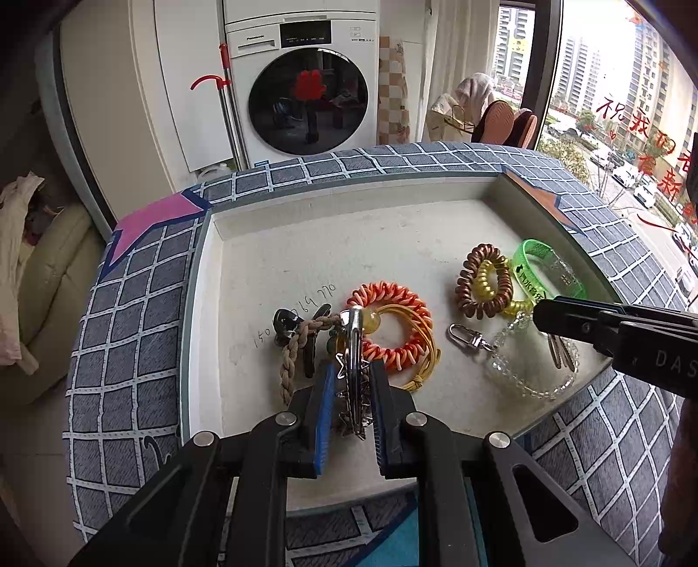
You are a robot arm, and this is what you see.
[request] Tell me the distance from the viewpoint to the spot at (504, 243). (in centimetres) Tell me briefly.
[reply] Roughly 21.1 centimetres.
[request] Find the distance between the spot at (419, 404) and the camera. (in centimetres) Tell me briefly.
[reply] 13.1 centimetres from the camera.
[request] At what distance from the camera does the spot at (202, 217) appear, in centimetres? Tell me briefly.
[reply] Roughly 24.3 centimetres from the viewpoint.
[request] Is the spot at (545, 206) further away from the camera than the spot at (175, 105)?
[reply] No.
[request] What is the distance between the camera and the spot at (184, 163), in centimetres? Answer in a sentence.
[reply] Its depth is about 86.1 centimetres.
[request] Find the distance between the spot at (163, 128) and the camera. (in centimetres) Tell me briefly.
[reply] 60.8 centimetres from the camera.
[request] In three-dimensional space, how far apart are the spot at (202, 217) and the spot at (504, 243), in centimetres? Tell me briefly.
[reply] Best guess: 29.9 centimetres.
